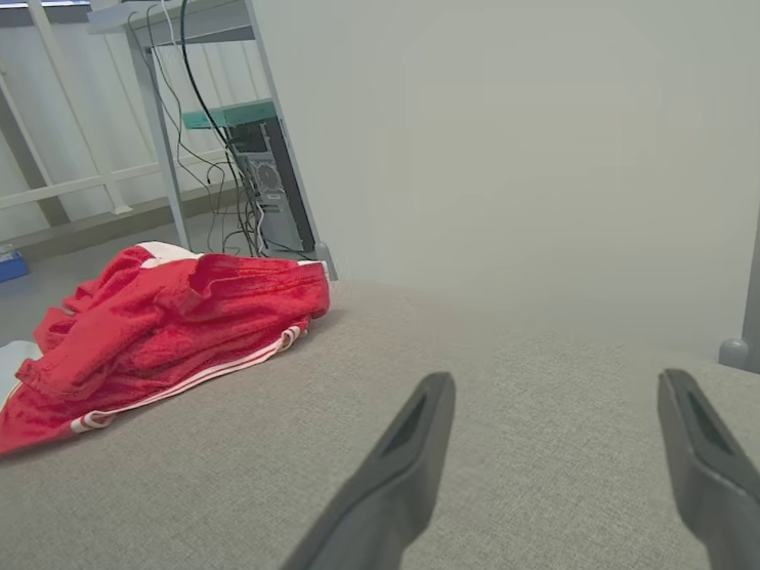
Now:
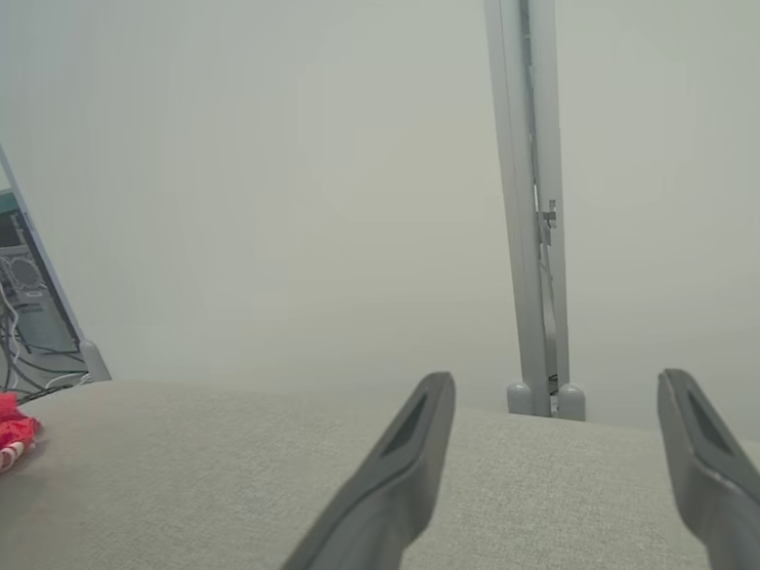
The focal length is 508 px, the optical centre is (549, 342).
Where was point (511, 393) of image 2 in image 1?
[725, 348]
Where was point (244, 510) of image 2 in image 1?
[511, 431]
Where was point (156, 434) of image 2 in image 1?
[409, 337]
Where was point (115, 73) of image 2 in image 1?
out of view
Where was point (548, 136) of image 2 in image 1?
out of view
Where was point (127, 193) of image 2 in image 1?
[371, 105]
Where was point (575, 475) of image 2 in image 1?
out of view
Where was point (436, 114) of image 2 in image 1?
[707, 21]
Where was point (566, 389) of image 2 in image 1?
out of view
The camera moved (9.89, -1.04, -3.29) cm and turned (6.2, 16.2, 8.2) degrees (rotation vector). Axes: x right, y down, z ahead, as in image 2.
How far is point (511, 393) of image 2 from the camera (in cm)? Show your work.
Match in image 1: (725, 348)
Lens distortion: small
With the camera's turn undone = (725, 348) rotated by (-6.2, -16.2, -8.2) degrees = (579, 388)
Parallax in x = 579 - 511 = 68 px
Pixels from centre = 579 - 549 = 30 px
Depth = (focal length × move right - pixels from centre × move ahead) / parallax = (508 × 9.89 - 30 × (-3.29)) / 68 = (5024.12 - (-98.7)) / 68 = 5122.82 / 68 = 75.3 cm
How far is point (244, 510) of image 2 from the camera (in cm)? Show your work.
Match in image 1: (511, 431)
Lens distortion: small
With the camera's turn undone = (511, 431) rotated by (-6.2, -16.2, -8.2) degrees = (375, 512)
Parallax in x = 375 - 244 = 131 px
Pixels from centre = 375 - 549 = -174 px
Depth = (focal length × move right - pixels from centre × move ahead) / parallax = (508 × 9.89 - (-174) × (-3.29)) / 131 = (5024.12 - 572.46) / 131 = 4451.66 / 131 = 34.0 cm
